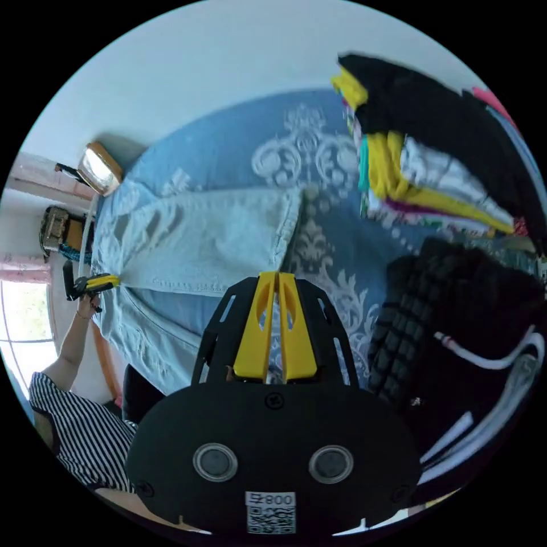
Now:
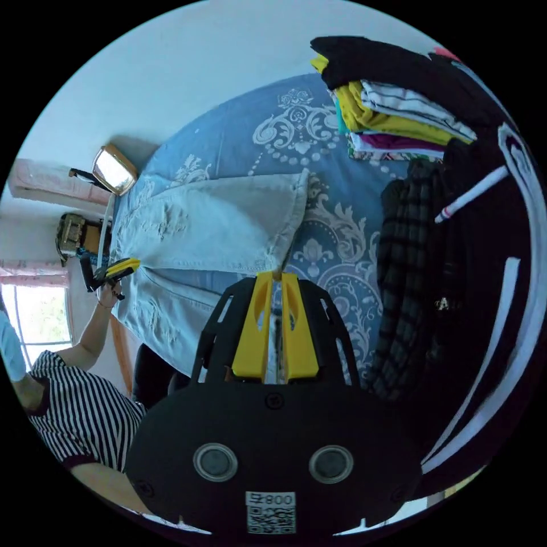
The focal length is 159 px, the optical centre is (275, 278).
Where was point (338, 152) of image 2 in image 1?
[350, 205]
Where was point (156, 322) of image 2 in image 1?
[144, 349]
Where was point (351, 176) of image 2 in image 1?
[359, 239]
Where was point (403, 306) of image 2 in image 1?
[385, 384]
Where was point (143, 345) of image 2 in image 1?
[130, 366]
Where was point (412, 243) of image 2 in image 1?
[407, 337]
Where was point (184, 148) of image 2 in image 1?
[174, 157]
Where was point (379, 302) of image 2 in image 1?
[365, 367]
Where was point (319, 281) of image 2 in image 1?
hidden
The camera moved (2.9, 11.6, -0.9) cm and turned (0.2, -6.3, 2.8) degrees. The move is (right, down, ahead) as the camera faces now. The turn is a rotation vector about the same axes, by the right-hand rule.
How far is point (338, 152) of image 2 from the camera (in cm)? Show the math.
In image 1: (350, 205)
Lens distortion: too large to triangulate
Depth ≈ 25.4 cm
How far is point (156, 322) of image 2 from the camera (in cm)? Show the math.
In image 1: (144, 349)
Lens distortion: too large to triangulate
Depth ≈ 46.9 cm
